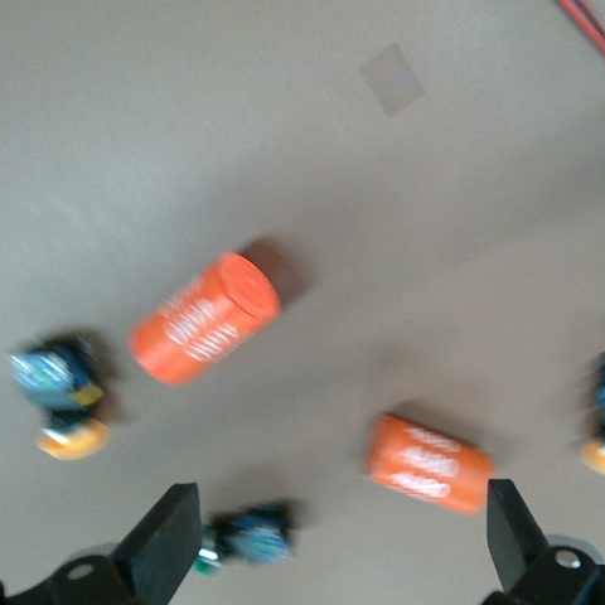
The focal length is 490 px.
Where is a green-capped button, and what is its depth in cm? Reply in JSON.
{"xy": [253, 535], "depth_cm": 37.3}
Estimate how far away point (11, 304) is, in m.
0.33
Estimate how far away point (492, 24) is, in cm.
24.5
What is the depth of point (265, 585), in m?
0.44
